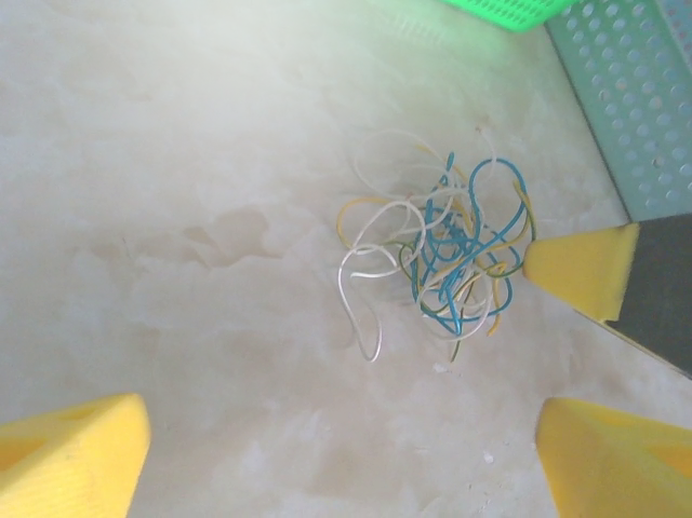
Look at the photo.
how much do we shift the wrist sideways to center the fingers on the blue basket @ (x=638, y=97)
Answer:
right 24.4 centimetres
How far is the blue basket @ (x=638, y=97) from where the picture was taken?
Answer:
34.7 centimetres
